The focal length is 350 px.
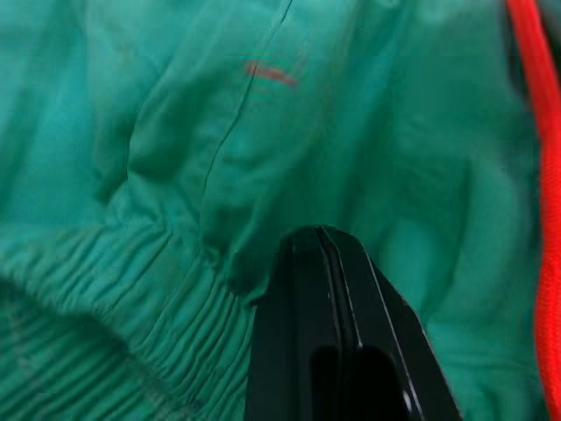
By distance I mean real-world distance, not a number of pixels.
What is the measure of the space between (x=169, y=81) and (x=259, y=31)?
26 millimetres

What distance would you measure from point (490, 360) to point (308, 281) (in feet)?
0.176

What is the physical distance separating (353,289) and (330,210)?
1.23 inches

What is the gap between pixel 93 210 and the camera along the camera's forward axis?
0.272ft

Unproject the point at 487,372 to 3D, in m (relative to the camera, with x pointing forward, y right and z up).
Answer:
(0.083, 0.051, -0.039)

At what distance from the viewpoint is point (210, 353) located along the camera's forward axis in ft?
0.236

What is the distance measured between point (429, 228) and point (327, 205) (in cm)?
2.9

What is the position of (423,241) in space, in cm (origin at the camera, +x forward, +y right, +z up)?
(9.4, 3.9, -0.8)

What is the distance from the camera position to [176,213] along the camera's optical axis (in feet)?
0.268

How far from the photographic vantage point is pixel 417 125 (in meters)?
0.095

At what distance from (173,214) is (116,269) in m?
0.018

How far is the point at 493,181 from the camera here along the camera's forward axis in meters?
0.090

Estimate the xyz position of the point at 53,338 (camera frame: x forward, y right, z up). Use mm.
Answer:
(68, -45, -25)

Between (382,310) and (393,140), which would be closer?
(382,310)

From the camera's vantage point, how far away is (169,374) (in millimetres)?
69

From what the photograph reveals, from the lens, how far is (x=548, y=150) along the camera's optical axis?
87 mm

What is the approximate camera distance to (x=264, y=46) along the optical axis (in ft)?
0.276

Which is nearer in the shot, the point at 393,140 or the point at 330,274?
the point at 330,274

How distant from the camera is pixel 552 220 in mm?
83
